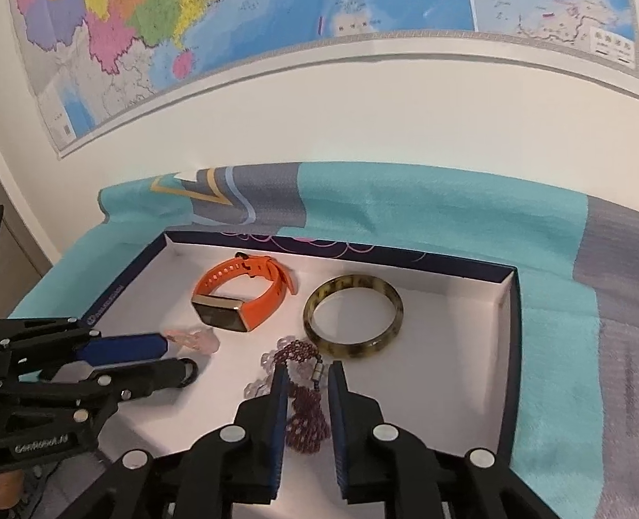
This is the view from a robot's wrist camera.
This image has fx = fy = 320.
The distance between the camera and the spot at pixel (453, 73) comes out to 18.9 cm.
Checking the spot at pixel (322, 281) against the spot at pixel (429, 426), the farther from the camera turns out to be the spot at pixel (322, 281).
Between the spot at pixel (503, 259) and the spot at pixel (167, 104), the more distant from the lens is the spot at pixel (167, 104).
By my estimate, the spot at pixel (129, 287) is 24.9 cm from the camera.
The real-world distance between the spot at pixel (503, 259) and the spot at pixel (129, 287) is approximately 31.9 cm.
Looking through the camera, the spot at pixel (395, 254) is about 19.3 cm away.
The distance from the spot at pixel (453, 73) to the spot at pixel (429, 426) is 23.0 cm.
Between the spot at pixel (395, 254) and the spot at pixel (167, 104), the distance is 31.7 cm.
